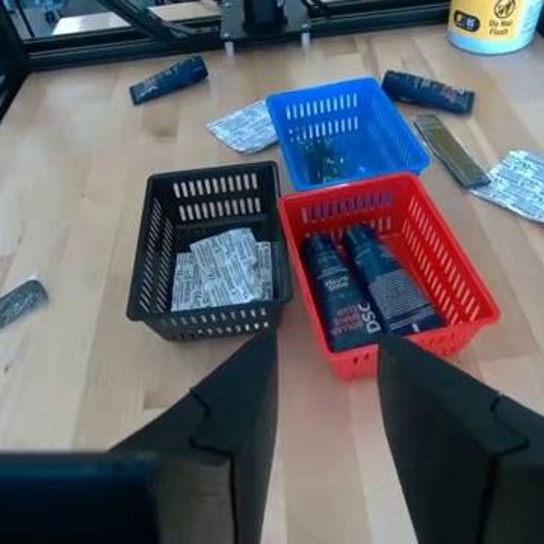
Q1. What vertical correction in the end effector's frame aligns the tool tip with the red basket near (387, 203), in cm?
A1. Down by 3.6 centimetres.

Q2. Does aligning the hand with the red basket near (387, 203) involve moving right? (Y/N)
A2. Y

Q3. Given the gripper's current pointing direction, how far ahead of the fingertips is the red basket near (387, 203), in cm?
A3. About 30.4 centimetres.

